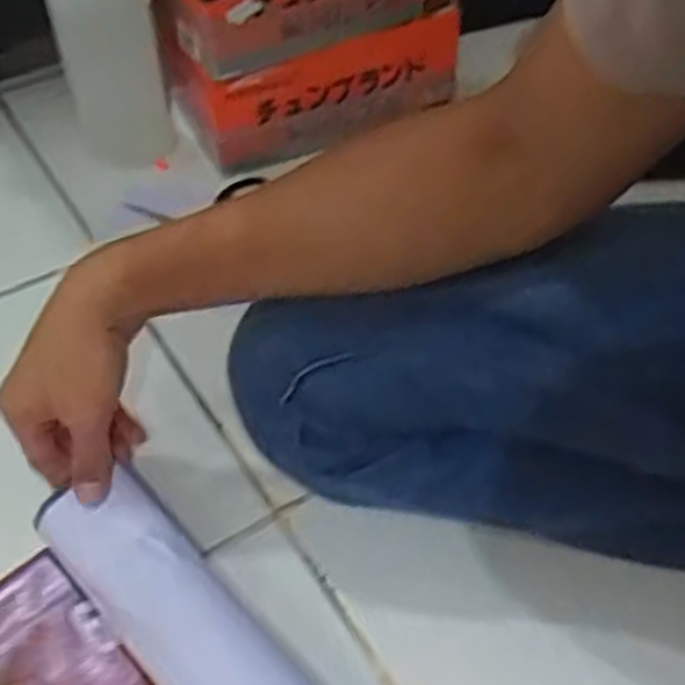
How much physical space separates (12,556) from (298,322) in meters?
0.320

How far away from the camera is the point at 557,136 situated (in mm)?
439

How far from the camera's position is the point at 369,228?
18.54 inches

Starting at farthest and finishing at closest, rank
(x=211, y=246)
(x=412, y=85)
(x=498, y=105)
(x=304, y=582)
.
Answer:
(x=412, y=85) > (x=304, y=582) > (x=211, y=246) > (x=498, y=105)

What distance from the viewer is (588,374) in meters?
0.452

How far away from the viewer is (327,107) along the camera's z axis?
825 millimetres

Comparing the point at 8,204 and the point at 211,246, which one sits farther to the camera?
the point at 8,204

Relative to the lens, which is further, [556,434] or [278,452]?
[278,452]

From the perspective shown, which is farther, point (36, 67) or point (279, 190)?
point (36, 67)

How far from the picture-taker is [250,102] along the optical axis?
791 millimetres

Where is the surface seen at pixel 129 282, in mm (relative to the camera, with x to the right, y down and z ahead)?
(-116, -33, 494)

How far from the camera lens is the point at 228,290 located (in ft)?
1.656

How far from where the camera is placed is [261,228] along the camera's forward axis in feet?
1.572

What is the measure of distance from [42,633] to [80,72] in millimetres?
538

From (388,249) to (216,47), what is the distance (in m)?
0.349

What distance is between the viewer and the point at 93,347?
508 mm

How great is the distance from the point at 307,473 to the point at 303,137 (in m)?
0.409

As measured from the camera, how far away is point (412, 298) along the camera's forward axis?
1.581ft

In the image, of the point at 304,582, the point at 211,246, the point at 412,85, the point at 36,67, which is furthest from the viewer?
the point at 36,67

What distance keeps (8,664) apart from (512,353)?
1.092 feet

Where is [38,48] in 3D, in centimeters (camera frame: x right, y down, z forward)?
(-31.8, -30.8, 93.7)

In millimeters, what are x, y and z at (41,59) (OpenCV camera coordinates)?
(-324, -304, 963)

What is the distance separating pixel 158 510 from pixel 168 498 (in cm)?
2.9
